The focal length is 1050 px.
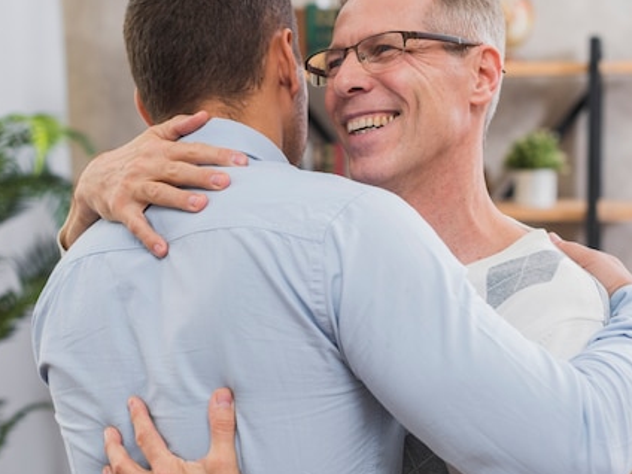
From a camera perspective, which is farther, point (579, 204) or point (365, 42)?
point (579, 204)

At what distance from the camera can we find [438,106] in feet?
4.32

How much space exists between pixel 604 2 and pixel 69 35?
6.40ft

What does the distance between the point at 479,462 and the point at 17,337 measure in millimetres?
2946

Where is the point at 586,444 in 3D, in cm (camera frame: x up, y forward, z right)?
(-18, 92, 24)

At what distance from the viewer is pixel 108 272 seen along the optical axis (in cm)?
100

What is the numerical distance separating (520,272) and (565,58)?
269 cm

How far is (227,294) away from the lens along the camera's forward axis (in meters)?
0.93

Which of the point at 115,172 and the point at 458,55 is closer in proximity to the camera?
the point at 115,172

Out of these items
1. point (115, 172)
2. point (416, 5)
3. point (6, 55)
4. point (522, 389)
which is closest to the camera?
point (522, 389)

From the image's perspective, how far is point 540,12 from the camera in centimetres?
372

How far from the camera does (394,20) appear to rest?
1301 mm

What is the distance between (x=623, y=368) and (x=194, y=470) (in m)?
0.41

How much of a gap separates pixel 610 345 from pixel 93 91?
10.9 ft

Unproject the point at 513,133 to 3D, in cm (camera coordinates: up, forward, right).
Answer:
(37, 378, 70)

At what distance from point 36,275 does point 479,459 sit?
2.34 m

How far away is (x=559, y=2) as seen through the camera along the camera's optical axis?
3.71 metres

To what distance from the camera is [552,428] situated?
0.91 metres

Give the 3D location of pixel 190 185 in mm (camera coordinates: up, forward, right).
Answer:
(49, 985, -119)

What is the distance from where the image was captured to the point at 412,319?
0.90 m

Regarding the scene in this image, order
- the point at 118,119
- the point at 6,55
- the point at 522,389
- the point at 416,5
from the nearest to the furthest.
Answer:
the point at 522,389 < the point at 416,5 < the point at 6,55 < the point at 118,119

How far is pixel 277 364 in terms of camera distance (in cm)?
94

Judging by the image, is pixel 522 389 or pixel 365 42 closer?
pixel 522 389
